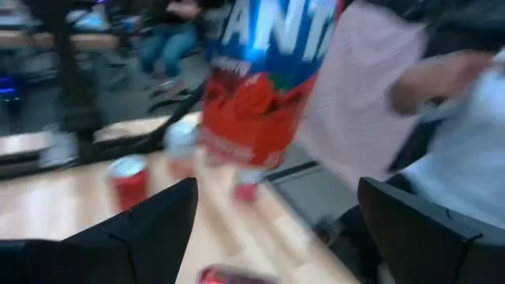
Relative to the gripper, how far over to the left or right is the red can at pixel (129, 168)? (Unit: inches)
left by 9.2 in
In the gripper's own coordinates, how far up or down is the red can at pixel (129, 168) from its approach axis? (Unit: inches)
down by 5.4 in
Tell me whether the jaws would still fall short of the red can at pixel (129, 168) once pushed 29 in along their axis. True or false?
false
